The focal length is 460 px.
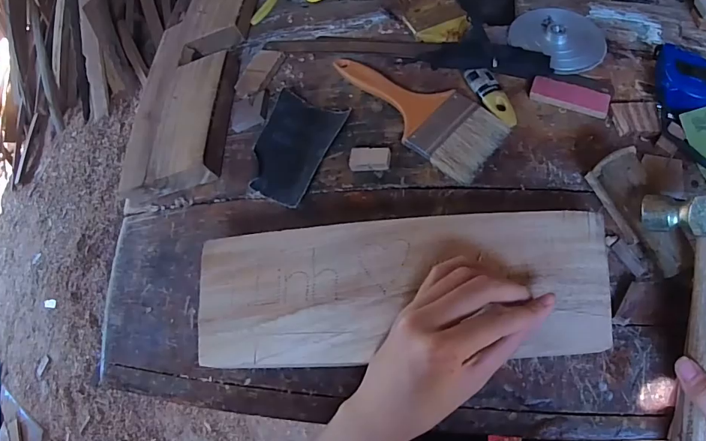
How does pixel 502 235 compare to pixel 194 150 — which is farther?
pixel 194 150

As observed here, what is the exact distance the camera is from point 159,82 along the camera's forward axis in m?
0.48

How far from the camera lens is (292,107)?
0.43 m

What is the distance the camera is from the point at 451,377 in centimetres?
23.5

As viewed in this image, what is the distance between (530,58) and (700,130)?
0.555ft

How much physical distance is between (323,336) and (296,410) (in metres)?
0.08

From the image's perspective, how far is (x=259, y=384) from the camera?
1.167 feet

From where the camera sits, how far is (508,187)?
1.182 feet

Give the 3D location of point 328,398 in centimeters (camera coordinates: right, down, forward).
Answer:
(-2.3, 13.5, 33.9)

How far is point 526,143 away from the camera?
0.37 metres

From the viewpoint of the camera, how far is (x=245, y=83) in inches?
18.47

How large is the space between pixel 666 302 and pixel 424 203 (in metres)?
0.21

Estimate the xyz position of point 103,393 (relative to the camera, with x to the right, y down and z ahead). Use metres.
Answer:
(-0.938, 0.536, 1.401)

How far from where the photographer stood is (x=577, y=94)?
14.48 inches

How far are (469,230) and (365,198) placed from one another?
3.93 inches

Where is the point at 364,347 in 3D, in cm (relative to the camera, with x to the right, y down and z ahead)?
(0.7, 8.6, 30.7)

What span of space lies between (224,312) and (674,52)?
0.45 meters

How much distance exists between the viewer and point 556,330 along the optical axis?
0.28m

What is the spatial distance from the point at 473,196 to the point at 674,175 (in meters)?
0.17
